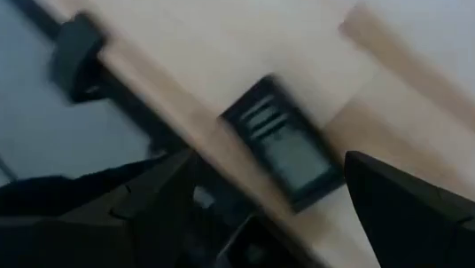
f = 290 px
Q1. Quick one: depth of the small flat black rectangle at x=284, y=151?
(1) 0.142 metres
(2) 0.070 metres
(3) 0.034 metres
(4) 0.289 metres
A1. 1

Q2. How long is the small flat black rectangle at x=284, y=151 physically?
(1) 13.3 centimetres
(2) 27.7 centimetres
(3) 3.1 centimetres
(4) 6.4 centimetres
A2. 4

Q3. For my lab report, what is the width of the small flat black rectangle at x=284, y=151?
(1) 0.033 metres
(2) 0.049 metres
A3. 1

